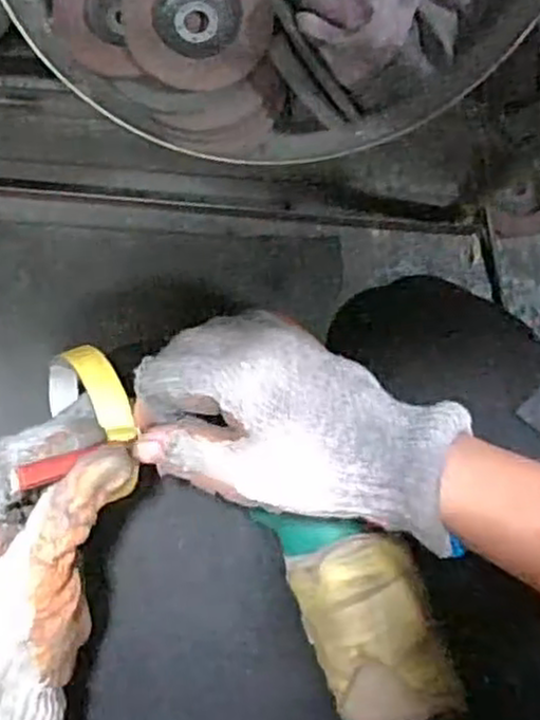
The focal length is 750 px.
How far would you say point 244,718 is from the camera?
1.396ft

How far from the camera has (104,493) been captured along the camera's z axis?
35.2cm

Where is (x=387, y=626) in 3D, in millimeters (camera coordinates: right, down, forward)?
(56, 131, 413)

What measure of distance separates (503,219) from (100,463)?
0.525 metres

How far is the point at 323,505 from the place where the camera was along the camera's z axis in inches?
14.17

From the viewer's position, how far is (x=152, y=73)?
1.492 ft

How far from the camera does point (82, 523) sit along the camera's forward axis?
1.159ft

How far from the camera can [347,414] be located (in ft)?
1.153

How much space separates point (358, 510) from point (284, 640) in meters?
0.117

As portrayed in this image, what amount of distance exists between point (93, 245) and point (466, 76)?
39.6 cm

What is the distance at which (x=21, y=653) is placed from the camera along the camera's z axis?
0.347 m

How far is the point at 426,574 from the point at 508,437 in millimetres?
88

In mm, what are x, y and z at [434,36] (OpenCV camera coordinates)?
(104, -206, 468)

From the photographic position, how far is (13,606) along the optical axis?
346 mm

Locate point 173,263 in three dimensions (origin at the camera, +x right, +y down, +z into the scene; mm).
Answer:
(-97, -96, 730)

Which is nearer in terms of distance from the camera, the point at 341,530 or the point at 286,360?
the point at 286,360

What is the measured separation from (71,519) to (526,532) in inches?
7.77

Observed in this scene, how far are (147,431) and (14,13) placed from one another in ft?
0.959

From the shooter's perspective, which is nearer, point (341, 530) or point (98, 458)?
point (98, 458)

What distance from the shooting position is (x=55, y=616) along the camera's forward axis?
34.6 centimetres
